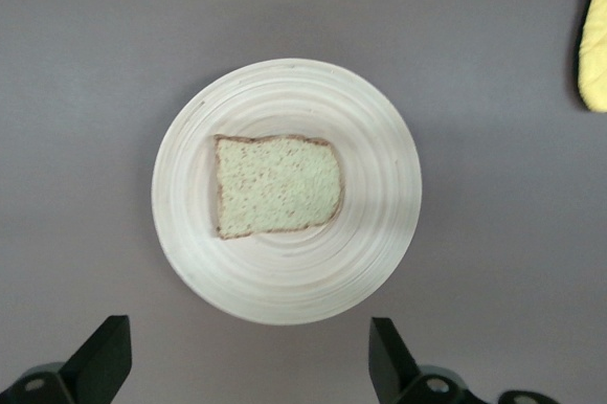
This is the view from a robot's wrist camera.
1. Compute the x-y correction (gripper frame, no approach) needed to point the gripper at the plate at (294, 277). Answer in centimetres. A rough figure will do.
3 centimetres to the right; 7 centimetres down
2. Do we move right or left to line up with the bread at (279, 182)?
Right
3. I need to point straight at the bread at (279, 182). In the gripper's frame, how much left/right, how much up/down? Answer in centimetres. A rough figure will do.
1 centimetre to the right; 4 centimetres up
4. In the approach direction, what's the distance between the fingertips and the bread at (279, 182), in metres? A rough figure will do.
0.30 metres
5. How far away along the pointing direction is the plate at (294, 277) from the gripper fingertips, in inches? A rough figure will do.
13 inches
